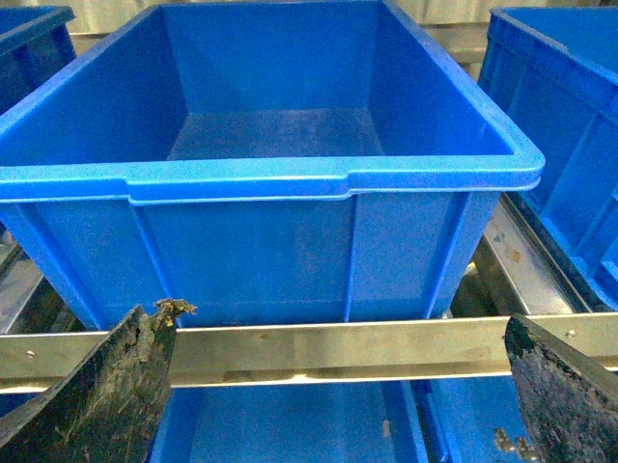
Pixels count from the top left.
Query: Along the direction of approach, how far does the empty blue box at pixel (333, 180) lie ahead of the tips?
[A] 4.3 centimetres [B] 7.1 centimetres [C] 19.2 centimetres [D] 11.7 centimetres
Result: D
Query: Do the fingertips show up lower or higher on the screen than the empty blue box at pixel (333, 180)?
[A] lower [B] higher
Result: A
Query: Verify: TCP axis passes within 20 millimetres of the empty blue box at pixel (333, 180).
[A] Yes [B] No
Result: A
